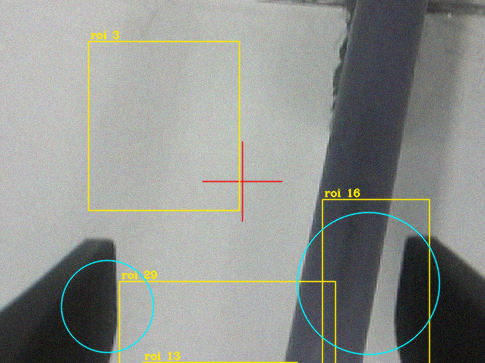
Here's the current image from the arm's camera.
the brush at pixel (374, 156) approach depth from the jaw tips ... 11.1 centimetres
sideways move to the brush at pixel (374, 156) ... 4.7 centimetres to the right
